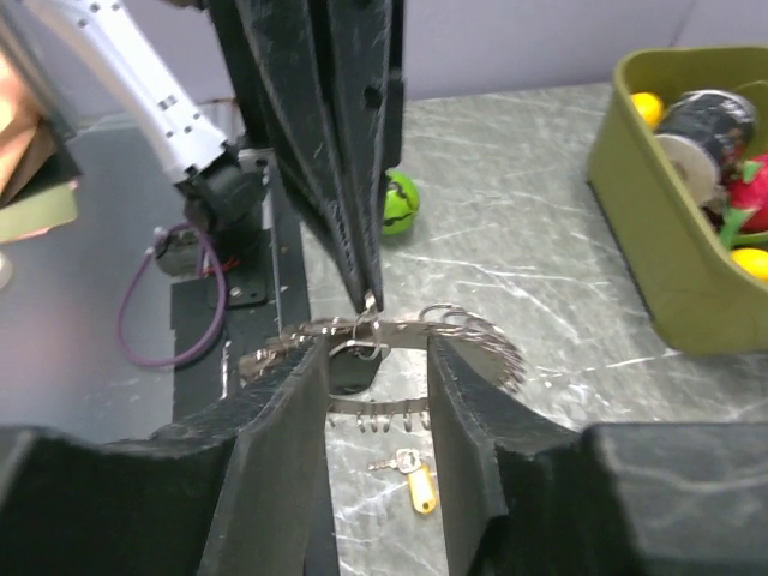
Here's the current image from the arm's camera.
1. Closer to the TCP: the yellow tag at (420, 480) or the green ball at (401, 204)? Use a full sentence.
Of the yellow tag at (420, 480) and the green ball at (401, 204), the one the claw is nearest to is the yellow tag.
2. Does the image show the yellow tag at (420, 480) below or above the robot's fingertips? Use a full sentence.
The yellow tag at (420, 480) appears below the robot's fingertips in the image.
